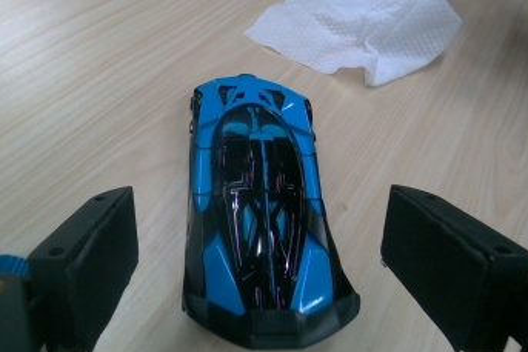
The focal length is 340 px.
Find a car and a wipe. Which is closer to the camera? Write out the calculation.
Car: at (257, 208), depth ≈ 14.3 cm
Wipe: at (364, 36), depth ≈ 24.1 cm
Comparison: 14.3 < 24.1
Closer to the camera: car
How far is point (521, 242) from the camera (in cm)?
19.1
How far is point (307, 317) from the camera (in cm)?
12.4
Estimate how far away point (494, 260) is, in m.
0.062
